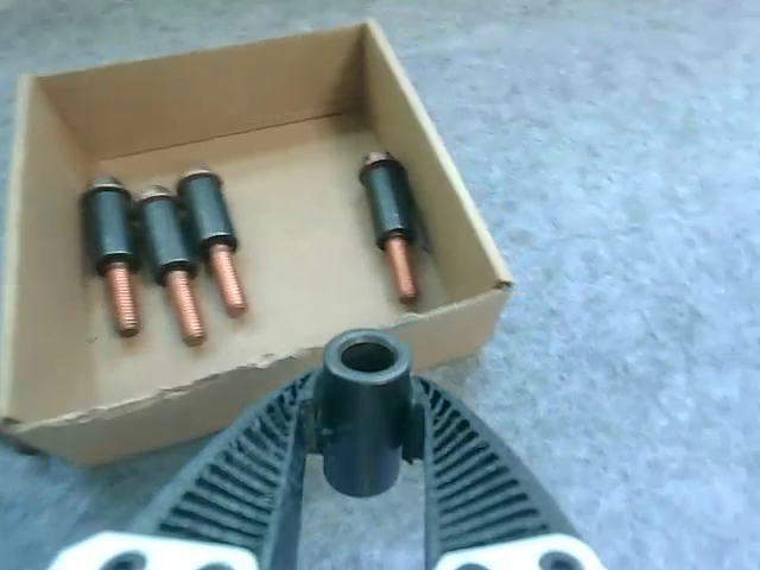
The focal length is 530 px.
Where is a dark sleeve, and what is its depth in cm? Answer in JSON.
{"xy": [361, 410], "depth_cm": 11.2}
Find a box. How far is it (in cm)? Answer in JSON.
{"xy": [457, 178], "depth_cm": 19.4}
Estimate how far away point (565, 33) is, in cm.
32.9
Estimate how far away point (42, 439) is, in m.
0.152
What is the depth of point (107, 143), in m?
0.253
